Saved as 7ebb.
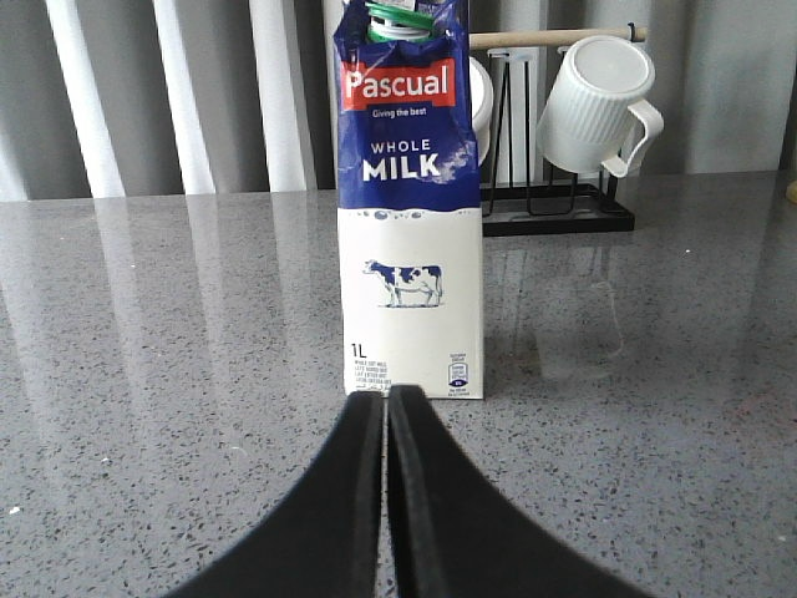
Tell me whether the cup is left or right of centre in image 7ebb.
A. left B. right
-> B.
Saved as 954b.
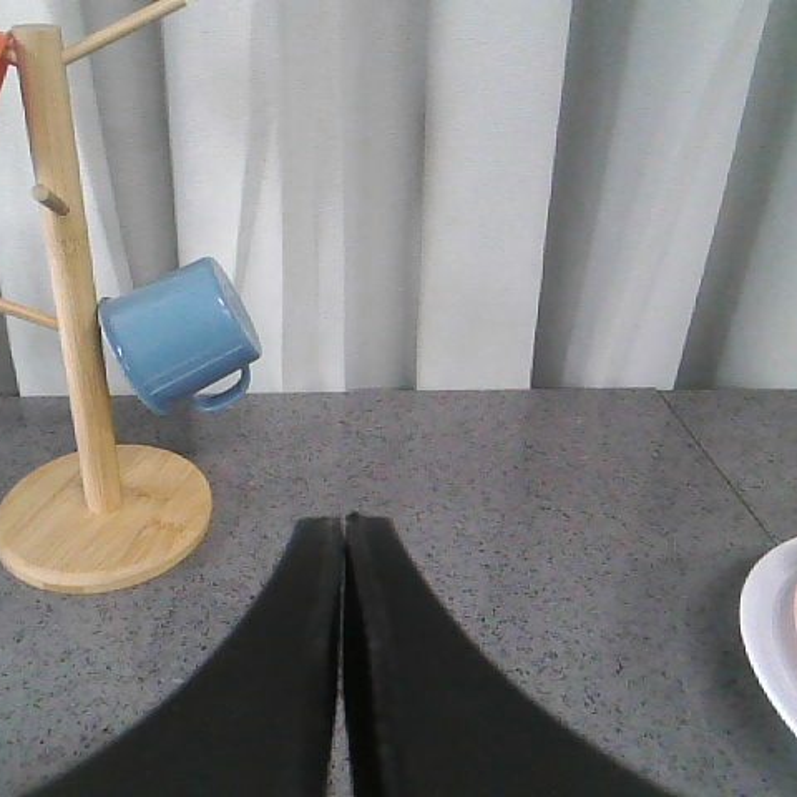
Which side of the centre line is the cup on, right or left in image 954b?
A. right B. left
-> B.
